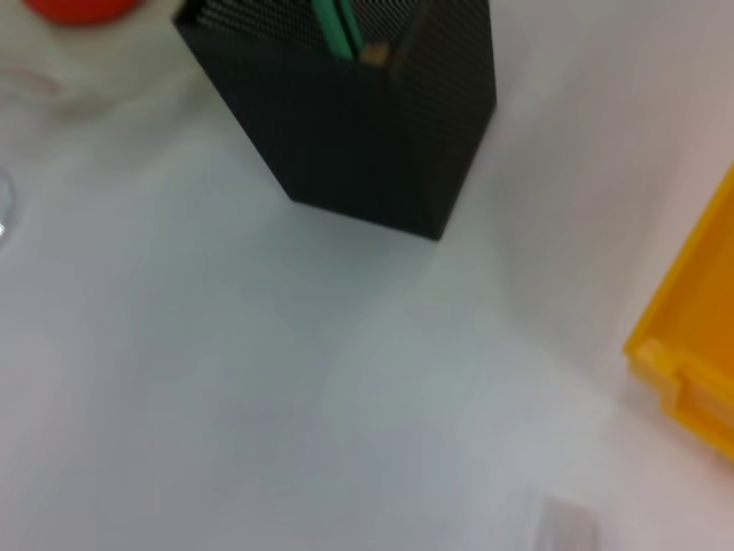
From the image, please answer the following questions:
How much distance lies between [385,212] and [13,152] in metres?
0.21

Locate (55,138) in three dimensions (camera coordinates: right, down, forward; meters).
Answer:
(-0.163, -0.071, 0.358)

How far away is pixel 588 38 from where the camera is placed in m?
0.31

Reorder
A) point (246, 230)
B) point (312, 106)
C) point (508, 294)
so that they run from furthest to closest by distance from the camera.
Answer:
point (246, 230) > point (508, 294) > point (312, 106)

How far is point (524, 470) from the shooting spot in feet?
0.79

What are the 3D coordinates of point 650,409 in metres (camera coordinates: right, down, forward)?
(0.095, 0.045, 0.240)

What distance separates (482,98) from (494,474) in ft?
0.47

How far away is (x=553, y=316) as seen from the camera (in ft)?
0.86

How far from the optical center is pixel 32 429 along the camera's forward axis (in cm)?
29.2

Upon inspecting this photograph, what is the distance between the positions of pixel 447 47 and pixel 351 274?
10.3cm

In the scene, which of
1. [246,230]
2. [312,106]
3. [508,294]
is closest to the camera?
[312,106]

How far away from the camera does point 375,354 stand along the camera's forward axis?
271mm

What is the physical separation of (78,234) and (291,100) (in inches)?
6.34

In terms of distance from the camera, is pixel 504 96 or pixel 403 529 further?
pixel 504 96

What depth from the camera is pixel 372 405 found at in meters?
0.26

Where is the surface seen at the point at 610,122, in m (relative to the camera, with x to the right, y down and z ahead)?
(0.098, -0.064, 0.290)

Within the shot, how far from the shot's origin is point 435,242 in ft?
0.93

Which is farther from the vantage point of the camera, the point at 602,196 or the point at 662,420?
the point at 602,196

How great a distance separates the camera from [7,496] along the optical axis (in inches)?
11.08

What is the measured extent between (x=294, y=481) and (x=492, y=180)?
0.14m

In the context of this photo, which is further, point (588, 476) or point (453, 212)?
point (453, 212)

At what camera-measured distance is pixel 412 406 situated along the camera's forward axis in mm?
258

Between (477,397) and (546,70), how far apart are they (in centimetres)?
15.0
